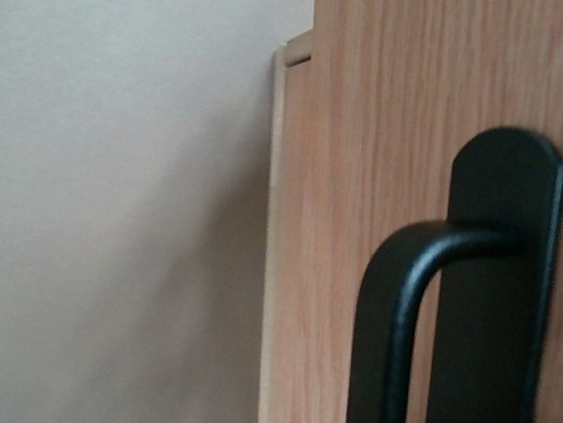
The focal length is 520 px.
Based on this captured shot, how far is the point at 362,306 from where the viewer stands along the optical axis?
0.383 feet

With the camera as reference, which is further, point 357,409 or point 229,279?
point 229,279

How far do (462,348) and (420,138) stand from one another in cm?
6.4

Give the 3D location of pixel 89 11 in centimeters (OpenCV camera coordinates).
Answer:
(-11.8, -12.2, 31.8)

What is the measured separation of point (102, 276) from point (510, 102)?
0.27 m

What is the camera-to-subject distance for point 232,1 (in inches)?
13.97

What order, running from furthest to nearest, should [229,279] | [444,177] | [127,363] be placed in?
[229,279] → [127,363] → [444,177]

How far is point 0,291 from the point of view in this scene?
1.007ft

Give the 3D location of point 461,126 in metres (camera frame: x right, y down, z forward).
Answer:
(0.049, -0.023, 0.148)

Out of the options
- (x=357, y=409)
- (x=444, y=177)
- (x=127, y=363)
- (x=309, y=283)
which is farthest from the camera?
(x=127, y=363)

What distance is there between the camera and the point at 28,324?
1.035 feet

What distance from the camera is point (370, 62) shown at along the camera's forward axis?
0.621 feet

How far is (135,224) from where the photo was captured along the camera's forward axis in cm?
33.9

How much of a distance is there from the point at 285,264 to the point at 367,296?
9.59 inches

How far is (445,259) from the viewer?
0.11m

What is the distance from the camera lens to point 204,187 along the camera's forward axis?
35.7 centimetres

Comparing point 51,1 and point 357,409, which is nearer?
point 357,409

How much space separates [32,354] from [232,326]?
13.9 centimetres

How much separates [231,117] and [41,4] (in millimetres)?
134

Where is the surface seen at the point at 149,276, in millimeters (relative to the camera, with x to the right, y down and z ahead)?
(-91, 45, 346)

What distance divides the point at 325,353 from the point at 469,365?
79 millimetres

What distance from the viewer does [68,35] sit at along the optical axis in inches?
12.36
